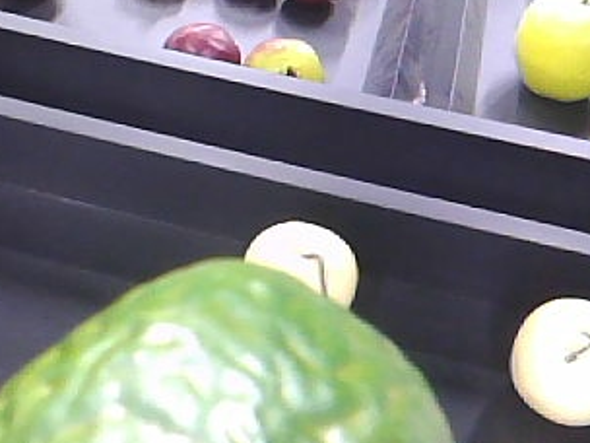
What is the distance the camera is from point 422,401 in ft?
0.35

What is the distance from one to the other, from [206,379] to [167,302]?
0.01m

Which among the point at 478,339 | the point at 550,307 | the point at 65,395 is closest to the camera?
the point at 65,395

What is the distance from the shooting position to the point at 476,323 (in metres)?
0.76

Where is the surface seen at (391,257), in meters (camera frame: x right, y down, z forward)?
(0.075, 0.029, 0.767)

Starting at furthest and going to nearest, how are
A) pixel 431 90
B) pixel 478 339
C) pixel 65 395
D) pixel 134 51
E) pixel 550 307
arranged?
pixel 431 90
pixel 134 51
pixel 478 339
pixel 550 307
pixel 65 395

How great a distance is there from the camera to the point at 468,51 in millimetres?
1006

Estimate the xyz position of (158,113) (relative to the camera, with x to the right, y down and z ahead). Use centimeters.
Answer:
(-12.4, -9.8, 86.9)

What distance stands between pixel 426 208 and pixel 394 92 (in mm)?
188

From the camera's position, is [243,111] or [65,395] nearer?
[65,395]

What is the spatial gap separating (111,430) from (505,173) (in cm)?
77.6

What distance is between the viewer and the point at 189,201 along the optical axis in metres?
0.78

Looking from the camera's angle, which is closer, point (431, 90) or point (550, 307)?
point (550, 307)

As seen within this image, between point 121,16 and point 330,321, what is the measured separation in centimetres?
97.3

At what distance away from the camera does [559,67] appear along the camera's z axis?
96.4 cm

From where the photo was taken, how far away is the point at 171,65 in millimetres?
840

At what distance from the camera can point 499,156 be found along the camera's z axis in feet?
2.72

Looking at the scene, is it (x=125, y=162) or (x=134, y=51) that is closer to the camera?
(x=125, y=162)

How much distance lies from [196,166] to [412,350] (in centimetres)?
21.8

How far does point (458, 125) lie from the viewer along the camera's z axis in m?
0.83

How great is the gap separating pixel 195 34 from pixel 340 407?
825 millimetres

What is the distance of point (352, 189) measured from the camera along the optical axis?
751 millimetres

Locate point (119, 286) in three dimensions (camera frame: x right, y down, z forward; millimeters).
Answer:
(-136, 50, 734)
